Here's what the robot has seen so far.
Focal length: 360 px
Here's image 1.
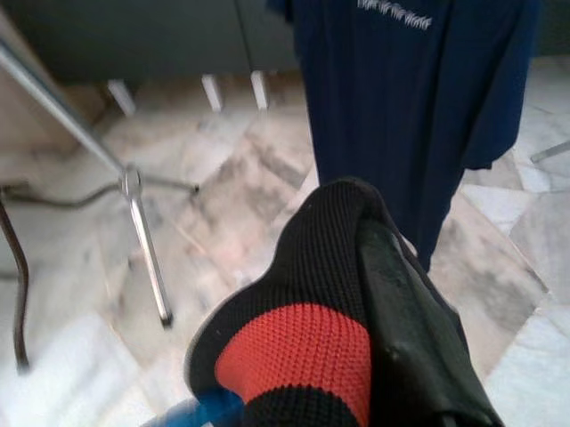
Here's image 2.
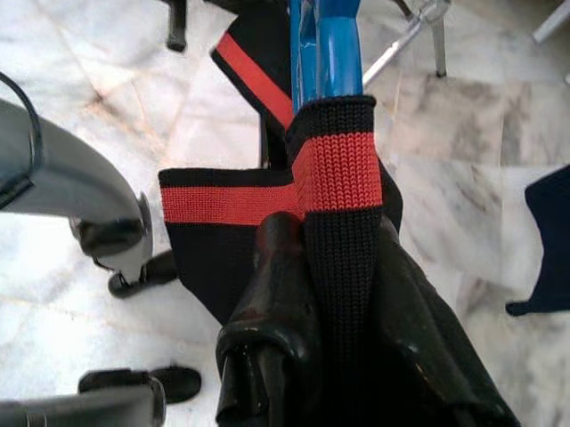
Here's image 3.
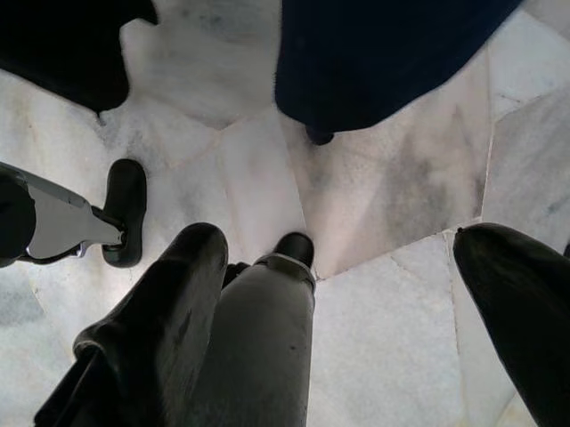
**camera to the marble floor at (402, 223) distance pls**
It's roughly 0.611 metres from the lens.

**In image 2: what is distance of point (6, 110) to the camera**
Point (6, 110) sits about 0.271 metres away.

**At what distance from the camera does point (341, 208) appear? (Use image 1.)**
0.074 metres or so.

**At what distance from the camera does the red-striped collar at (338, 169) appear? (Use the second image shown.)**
Roughly 0.061 metres from the viewpoint.

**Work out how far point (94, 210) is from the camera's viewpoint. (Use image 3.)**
0.501 metres from the camera.

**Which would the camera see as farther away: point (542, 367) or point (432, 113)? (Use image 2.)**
Point (432, 113), I'd say.

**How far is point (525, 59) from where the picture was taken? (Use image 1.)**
It's 0.393 metres away.

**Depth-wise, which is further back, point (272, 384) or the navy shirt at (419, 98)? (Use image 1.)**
The farther one is the navy shirt at (419, 98).

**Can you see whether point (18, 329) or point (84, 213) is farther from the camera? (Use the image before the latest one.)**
Farther: point (18, 329)

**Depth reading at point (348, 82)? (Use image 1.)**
The depth is 0.608 metres.

